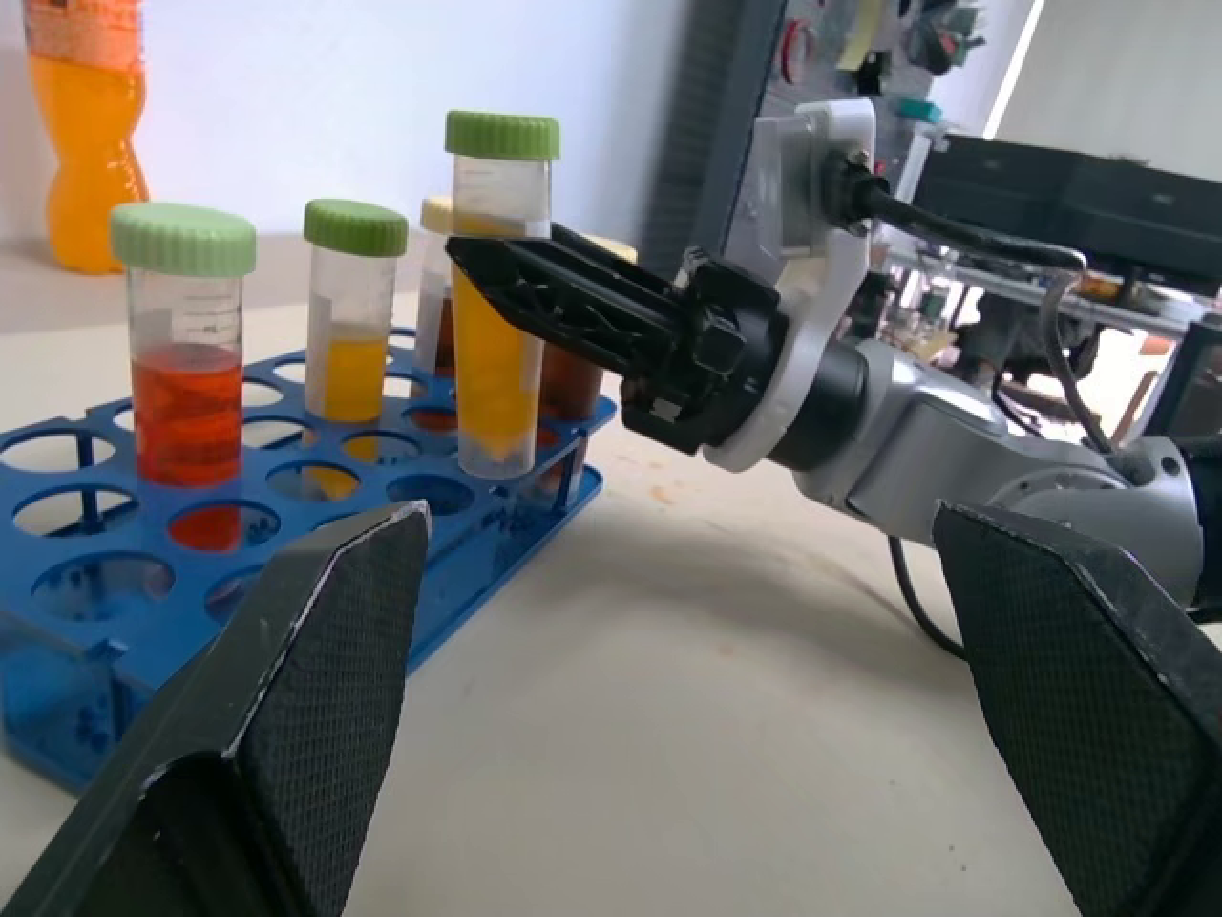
camera depth of the yellow tube near x=358, y=287	25.7 centimeters
est. length of the yellow tube near x=358, y=287	7.8 centimeters
width (the yellow tube near x=358, y=287)	2.8 centimeters
